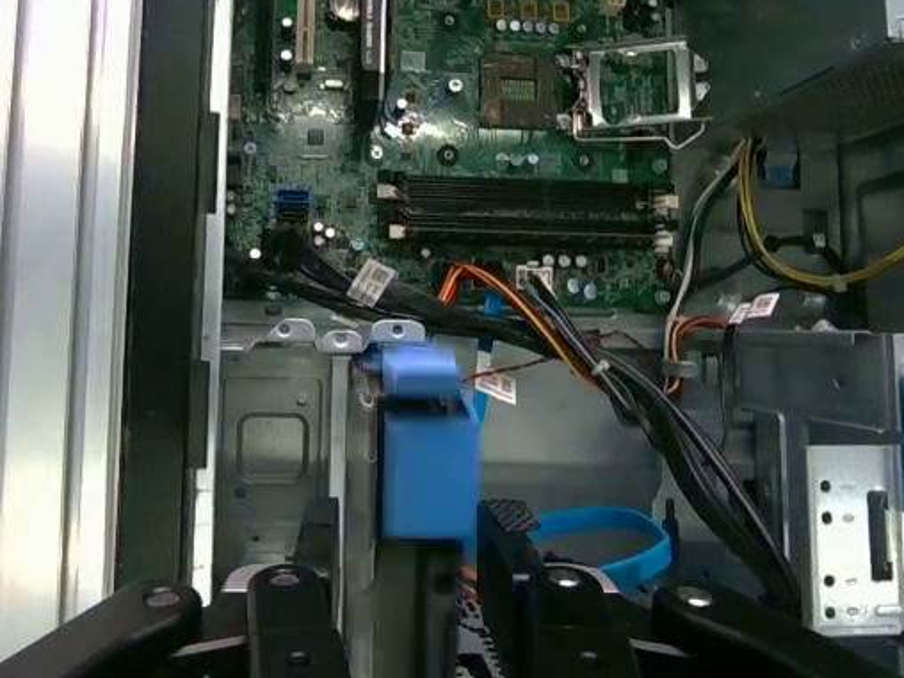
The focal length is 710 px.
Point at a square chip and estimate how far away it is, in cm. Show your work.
Position in the image: (518, 82)
Opposite edges: (482, 90), (555, 92)
Apparent size = √((555 − 482)² + (92 − 90)²) = 73 px
Actual size ≈ 4.0 cm
Distance from the camera = focal length × actual size / apparent size = 710 × 4.0 / 73 = 38.9 cm
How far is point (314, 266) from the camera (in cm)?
30.9
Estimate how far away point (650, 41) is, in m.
0.375
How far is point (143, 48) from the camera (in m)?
0.213
